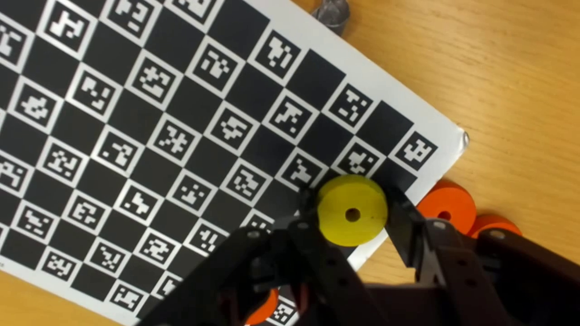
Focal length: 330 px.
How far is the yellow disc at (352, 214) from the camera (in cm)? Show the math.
Real size: about 3.7 cm
Edge pixels: (343, 175), (360, 245)
Size in the image = sqrt((360 - 343)^2 + (245 - 175)^2) = 72 px
Depth = focal length * real size / size in the image = 330 * 3.7 / 72 = 17.0 cm
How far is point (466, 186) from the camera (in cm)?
18.9
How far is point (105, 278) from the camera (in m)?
0.187
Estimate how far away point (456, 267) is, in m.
0.095
